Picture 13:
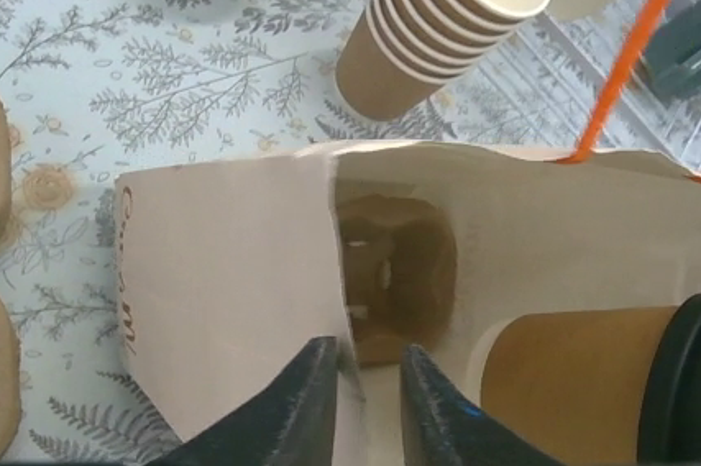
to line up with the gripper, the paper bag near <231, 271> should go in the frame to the right.
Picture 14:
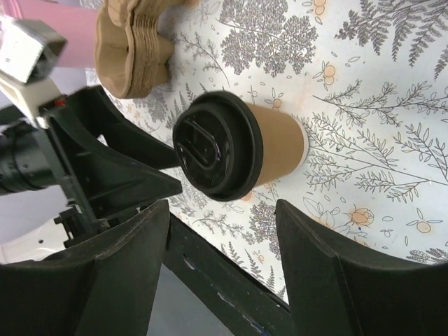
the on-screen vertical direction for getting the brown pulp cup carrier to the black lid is down
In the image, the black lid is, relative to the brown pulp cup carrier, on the right.
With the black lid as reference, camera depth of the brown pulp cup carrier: farther.
